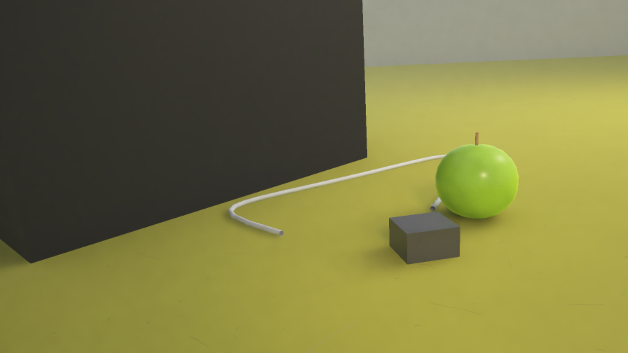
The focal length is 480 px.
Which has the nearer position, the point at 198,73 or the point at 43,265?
the point at 43,265

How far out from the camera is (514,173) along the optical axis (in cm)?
36.0

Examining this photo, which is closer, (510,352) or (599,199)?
(510,352)

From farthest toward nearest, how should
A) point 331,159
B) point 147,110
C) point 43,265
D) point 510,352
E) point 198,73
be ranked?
point 331,159 → point 198,73 → point 147,110 → point 43,265 → point 510,352

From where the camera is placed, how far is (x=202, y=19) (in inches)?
16.57

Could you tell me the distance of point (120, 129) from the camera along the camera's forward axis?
0.381 metres

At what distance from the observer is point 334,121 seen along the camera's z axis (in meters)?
0.566

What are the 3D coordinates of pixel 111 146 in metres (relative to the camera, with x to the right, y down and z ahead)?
(-0.161, -0.024, 0.378)

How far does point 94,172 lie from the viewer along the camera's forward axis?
371 millimetres

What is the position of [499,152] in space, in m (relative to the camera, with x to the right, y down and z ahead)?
(0.142, -0.019, 0.365)

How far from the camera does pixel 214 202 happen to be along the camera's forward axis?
0.456m

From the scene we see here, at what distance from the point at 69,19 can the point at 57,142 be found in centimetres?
8.9

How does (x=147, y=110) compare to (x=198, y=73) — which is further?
(x=198, y=73)

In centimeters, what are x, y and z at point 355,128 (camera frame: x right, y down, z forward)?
(5.1, -6.0, 59.6)

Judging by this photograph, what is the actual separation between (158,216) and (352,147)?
10.60 inches

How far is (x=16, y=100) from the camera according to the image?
326 millimetres

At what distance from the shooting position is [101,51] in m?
0.363

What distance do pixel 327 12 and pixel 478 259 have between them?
339 mm

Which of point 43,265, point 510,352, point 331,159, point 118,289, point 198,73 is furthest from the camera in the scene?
point 331,159

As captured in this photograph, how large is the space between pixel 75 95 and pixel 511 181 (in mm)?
331

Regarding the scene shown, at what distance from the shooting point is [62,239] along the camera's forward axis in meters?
0.360

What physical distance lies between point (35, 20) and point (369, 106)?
36.35 inches

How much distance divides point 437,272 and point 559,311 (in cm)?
7.1
